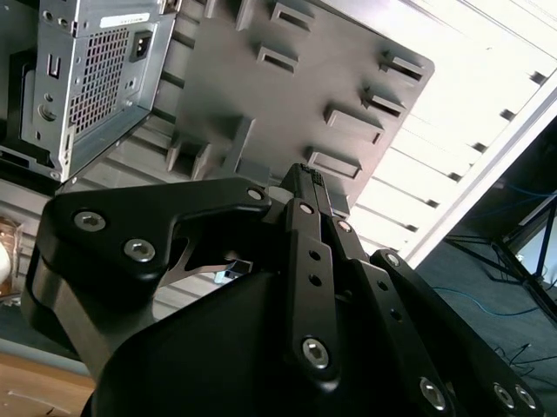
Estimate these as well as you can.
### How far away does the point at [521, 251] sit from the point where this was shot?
The point at [521, 251] has a depth from the camera of 49.8 in.

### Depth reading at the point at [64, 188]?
In camera coordinates, the point at [64, 188] has a depth of 8.7 in.

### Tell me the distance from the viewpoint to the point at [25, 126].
From where the picture was taken, the point at [25, 126] is about 7.5 in away.

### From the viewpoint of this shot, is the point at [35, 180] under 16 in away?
Yes.

